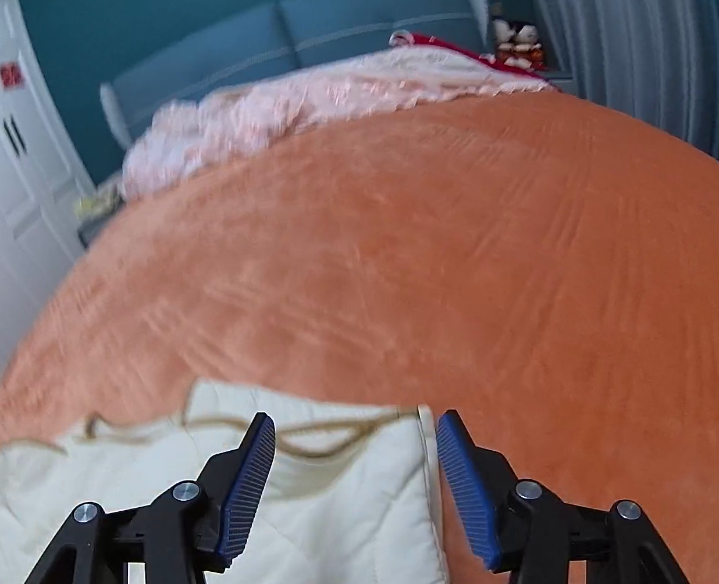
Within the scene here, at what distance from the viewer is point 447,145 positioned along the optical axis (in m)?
0.71

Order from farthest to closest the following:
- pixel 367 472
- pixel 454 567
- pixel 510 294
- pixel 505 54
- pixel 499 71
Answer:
1. pixel 505 54
2. pixel 499 71
3. pixel 510 294
4. pixel 367 472
5. pixel 454 567

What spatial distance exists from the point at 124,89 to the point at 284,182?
4.685ft

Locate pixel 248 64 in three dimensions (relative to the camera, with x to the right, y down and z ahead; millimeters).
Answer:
(-504, -1072, 1385)

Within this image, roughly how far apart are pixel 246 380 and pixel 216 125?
1.18 metres

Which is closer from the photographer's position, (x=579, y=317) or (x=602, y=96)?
(x=579, y=317)

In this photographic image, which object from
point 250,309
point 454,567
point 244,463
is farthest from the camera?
point 250,309

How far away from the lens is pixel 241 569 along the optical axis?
16.7 centimetres

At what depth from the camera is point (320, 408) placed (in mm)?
261

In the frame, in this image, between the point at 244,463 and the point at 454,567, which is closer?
the point at 244,463

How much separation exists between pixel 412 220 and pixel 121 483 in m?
0.46

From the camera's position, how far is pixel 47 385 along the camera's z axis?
428mm

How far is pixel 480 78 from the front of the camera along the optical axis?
3.706 feet

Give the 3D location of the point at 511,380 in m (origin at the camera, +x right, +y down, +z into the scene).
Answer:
(0.115, 0.065, 0.252)

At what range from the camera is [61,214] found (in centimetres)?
144.4

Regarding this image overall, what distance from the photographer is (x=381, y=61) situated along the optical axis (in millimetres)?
1198

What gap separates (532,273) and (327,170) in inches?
20.80

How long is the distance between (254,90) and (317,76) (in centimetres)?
26.5

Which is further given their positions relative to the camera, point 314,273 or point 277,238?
point 277,238

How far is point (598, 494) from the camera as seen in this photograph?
16.3 cm

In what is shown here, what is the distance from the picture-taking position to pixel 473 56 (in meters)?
1.23

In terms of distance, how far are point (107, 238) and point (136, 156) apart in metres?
0.53

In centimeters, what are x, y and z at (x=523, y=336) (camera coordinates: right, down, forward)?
(13.8, 3.5, 28.2)
